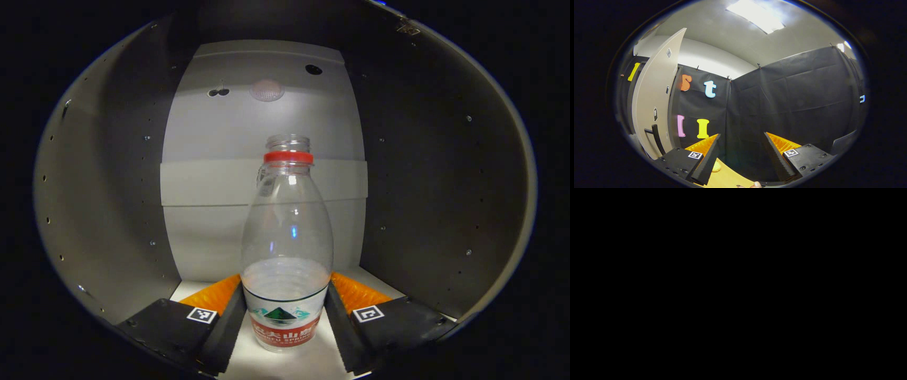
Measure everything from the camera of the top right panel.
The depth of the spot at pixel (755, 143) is 71.4 cm.
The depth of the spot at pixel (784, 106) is 62.1 cm.
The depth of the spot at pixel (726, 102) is 119.4 cm.
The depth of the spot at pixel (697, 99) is 91.2 cm.
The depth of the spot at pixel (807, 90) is 50.2 cm.
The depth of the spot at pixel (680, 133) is 63.9 cm.
